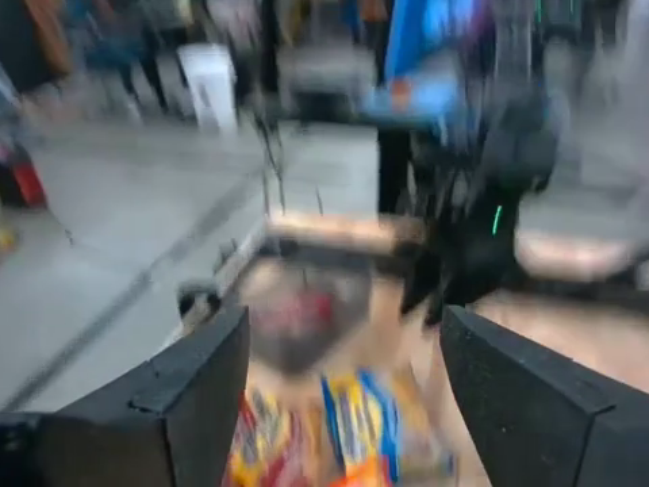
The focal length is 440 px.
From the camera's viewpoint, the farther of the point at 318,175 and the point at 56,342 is the point at 318,175.
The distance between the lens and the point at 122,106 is 17 feet.
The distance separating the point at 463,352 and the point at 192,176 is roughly 12 feet.
